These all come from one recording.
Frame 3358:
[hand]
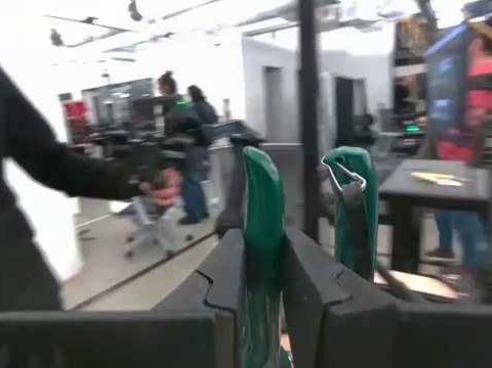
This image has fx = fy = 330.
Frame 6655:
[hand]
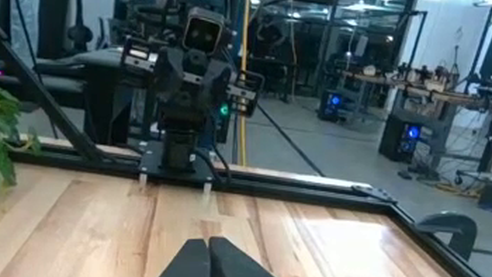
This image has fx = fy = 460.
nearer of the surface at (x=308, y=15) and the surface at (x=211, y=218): the surface at (x=211, y=218)
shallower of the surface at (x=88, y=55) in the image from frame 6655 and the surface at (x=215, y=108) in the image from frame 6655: the surface at (x=215, y=108) in the image from frame 6655
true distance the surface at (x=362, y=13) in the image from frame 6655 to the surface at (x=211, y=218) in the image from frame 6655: 20.0 feet
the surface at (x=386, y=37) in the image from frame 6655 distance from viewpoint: 20.7 feet
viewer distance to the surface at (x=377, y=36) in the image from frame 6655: 20.7 feet
